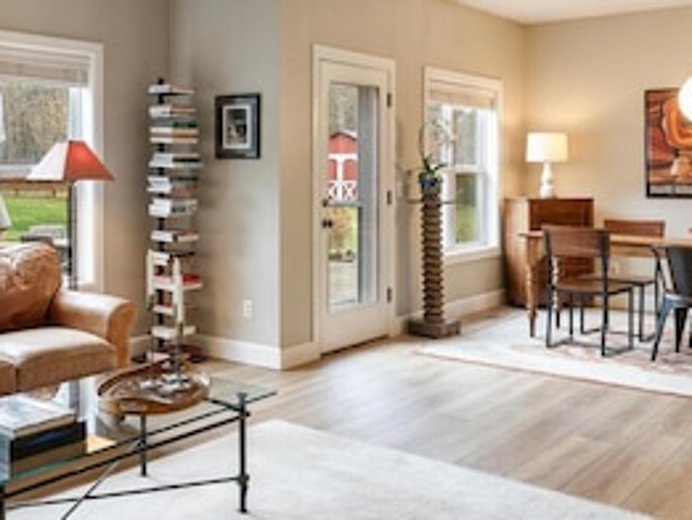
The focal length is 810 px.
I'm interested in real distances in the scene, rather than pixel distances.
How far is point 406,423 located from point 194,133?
7.56 ft

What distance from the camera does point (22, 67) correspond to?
454cm

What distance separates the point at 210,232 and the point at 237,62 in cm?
115

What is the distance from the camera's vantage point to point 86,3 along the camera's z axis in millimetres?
4870

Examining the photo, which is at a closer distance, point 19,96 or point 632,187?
point 19,96

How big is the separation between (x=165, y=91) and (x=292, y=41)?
0.88m

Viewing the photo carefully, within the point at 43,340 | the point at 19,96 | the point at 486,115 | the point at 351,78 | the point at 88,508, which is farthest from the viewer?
the point at 486,115

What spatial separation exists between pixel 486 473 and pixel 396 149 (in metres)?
3.11

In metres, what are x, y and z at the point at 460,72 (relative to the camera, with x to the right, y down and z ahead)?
(0.93, -1.61, 7.07)

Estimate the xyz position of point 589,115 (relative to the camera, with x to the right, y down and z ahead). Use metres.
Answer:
(2.19, -1.38, 7.95)

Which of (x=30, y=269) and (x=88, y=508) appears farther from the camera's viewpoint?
(x=30, y=269)

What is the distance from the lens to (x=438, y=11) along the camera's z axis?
674cm

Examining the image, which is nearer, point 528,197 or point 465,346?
point 465,346

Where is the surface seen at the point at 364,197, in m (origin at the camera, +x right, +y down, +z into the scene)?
(0.10, -0.47, 6.07)

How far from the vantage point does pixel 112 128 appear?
5107 mm

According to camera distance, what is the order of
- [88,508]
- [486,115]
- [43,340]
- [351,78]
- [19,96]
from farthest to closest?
1. [486,115]
2. [351,78]
3. [19,96]
4. [43,340]
5. [88,508]

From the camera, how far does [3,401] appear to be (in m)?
2.65

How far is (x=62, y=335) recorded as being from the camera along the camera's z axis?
384cm

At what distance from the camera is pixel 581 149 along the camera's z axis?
8028mm

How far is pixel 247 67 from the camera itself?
513 cm

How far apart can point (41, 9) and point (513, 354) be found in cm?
385

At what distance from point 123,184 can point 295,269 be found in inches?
50.2

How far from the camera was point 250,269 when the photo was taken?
5271mm
